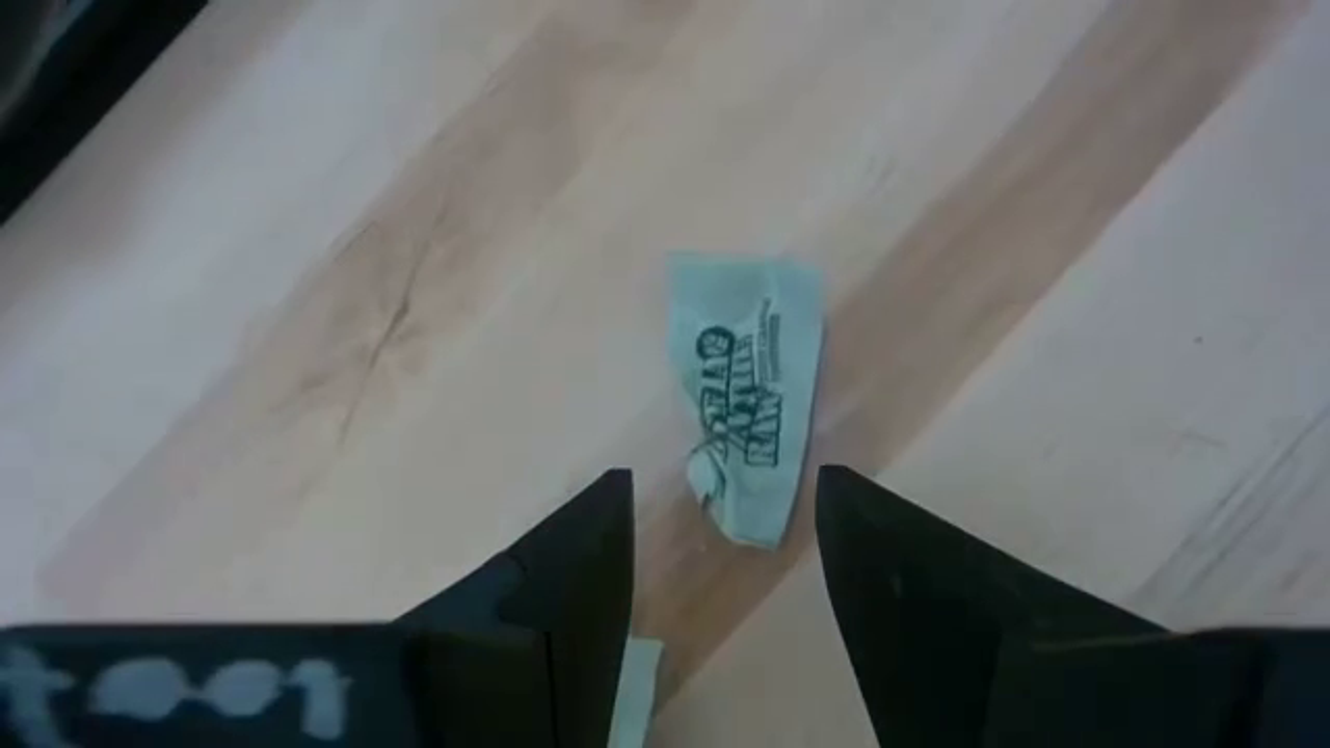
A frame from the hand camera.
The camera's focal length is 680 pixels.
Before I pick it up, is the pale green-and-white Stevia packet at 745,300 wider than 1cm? yes
